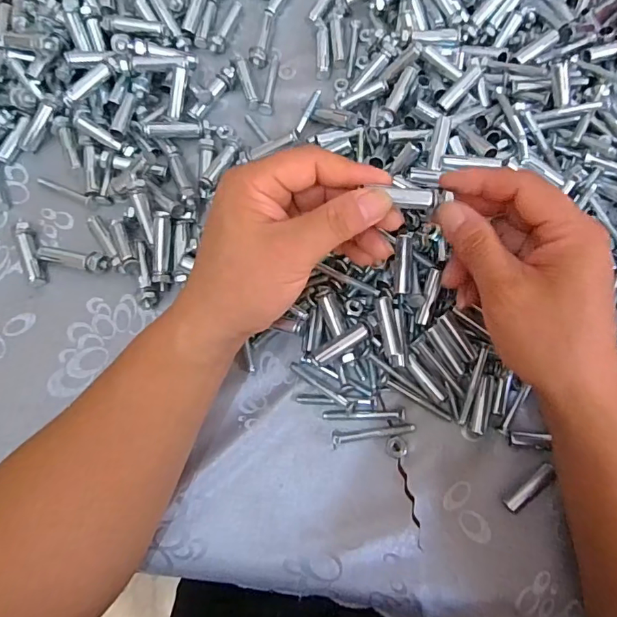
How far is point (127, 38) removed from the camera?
39.0cm

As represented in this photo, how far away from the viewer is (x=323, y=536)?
31.6 centimetres

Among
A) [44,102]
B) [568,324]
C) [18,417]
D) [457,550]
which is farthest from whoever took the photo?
[44,102]

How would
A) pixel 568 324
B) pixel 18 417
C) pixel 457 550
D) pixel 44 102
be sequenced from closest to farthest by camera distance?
1. pixel 568 324
2. pixel 457 550
3. pixel 18 417
4. pixel 44 102

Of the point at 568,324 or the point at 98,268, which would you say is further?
the point at 98,268

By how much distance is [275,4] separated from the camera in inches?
16.35

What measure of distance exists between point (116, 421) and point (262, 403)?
97 millimetres

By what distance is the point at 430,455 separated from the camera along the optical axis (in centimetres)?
31.9

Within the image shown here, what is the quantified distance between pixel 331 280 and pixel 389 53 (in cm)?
19.1

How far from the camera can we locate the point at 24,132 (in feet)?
1.344

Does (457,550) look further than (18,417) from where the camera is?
No

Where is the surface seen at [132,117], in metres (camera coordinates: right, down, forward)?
(-0.137, -0.156, 0.395)

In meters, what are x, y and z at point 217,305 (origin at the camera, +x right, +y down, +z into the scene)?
(-0.045, -0.003, 0.260)

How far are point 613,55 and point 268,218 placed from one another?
299 millimetres

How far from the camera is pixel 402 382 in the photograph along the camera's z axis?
32.7cm

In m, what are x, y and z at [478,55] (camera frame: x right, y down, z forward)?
(0.137, -0.201, 0.352)

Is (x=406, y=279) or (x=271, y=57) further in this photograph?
(x=271, y=57)

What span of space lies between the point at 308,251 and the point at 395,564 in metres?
0.209

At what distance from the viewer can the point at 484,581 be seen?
302 millimetres

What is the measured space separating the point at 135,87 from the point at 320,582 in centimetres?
39.0

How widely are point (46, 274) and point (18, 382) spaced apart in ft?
0.263

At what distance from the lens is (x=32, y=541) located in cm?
26.5

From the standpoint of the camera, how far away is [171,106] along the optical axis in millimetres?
391
